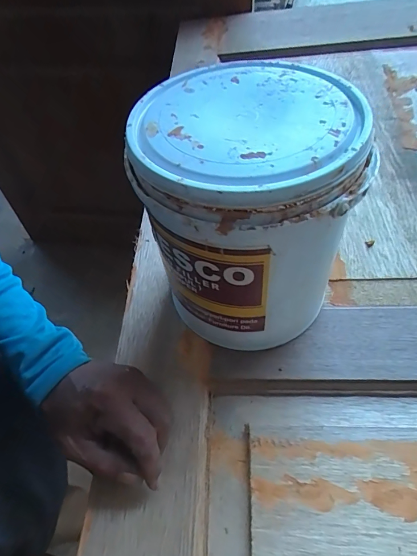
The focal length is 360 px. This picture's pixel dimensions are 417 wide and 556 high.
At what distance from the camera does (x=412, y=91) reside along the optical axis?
0.654 metres

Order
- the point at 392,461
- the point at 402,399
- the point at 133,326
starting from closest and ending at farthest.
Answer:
the point at 392,461 < the point at 402,399 < the point at 133,326

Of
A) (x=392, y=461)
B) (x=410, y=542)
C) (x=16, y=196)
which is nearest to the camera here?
(x=410, y=542)

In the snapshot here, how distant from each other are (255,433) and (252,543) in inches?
3.28

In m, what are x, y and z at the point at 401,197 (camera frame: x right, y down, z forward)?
(0.265, -0.110, 0.500)

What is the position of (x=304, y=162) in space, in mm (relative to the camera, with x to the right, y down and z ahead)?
(59, -71, 225)

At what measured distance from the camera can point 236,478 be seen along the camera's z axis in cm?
32.7

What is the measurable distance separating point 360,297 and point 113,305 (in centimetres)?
147.8

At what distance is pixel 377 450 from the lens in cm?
32.2

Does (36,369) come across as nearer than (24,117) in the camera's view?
Yes

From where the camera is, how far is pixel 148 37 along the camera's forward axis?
2.937 feet

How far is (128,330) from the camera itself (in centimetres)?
41.2

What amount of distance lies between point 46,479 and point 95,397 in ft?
0.858

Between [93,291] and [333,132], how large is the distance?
5.357 ft

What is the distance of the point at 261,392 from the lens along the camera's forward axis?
368mm

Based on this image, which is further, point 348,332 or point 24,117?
point 24,117

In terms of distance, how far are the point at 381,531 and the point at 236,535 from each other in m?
0.115

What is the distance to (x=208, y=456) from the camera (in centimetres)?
34.0

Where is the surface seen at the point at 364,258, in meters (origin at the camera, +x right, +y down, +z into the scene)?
(0.192, -0.024, 0.449)

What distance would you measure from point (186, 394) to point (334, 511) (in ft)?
0.524

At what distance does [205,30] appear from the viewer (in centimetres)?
90.6

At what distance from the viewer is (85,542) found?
11.72 inches
